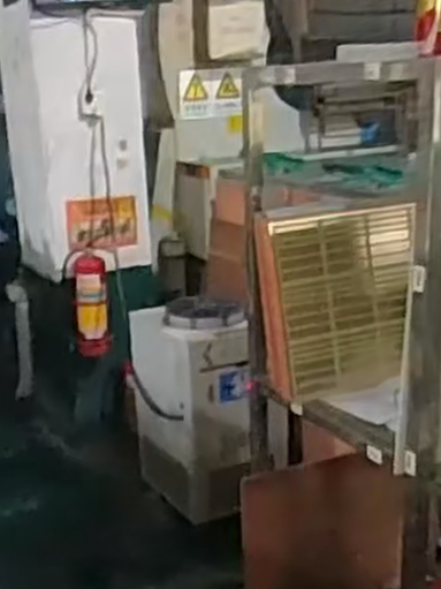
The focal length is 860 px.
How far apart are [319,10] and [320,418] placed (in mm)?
914

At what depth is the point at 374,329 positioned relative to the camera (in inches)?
82.63

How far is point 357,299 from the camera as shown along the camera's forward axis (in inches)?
82.63

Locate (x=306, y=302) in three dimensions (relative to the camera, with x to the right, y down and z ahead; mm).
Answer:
(199, 24, 2037)

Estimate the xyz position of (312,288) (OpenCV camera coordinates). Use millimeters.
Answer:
(213, -8, 2051)

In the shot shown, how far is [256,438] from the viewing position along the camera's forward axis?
2.247m

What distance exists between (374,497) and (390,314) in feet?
1.778

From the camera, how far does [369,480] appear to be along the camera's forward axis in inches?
91.60

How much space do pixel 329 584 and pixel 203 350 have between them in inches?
33.80

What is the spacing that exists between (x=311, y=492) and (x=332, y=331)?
1.762 ft

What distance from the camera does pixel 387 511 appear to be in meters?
2.308

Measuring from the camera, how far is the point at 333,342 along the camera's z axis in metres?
2.067

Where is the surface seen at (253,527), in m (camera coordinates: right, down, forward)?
(0.094, 0.648, 2.357)

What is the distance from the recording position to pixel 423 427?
1.612 meters

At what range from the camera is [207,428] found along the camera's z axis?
9.561 feet

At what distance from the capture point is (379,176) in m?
2.865
